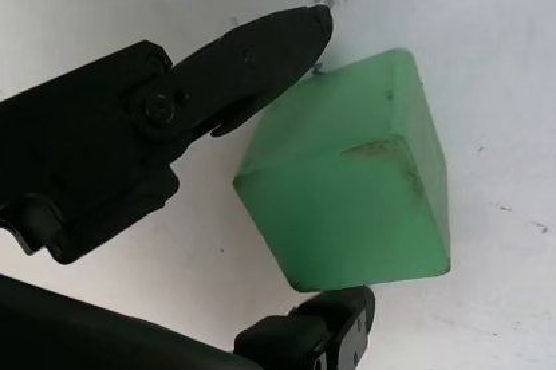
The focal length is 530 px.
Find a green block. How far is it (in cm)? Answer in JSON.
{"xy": [342, 178], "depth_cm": 13.6}
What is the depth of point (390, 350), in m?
0.266
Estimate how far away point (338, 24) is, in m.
0.162
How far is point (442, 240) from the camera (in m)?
0.140
